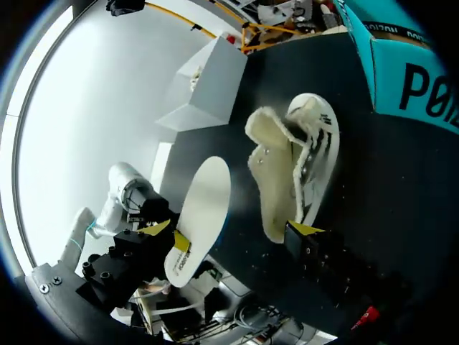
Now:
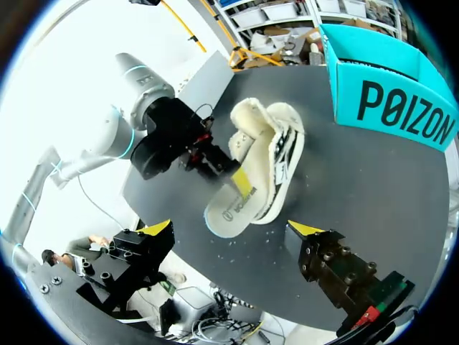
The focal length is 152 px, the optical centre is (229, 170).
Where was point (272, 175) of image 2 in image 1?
[299, 200]
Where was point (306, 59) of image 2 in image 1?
[320, 22]
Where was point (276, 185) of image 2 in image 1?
[304, 209]
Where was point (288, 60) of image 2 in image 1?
[303, 27]
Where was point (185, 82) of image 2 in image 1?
[196, 79]
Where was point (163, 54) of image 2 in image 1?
[171, 50]
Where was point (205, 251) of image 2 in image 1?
[241, 261]
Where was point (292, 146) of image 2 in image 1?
[324, 155]
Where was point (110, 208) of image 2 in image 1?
hidden
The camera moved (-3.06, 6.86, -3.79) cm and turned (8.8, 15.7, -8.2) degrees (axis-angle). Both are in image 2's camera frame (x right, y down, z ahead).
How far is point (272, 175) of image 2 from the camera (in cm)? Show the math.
Same point in image 1: (299, 200)
Lens distortion: too large to triangulate
Depth ≈ 21.9 cm
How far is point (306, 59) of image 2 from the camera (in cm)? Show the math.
Same point in image 1: (320, 22)
Lens distortion: too large to triangulate
Depth ≈ 115.7 cm
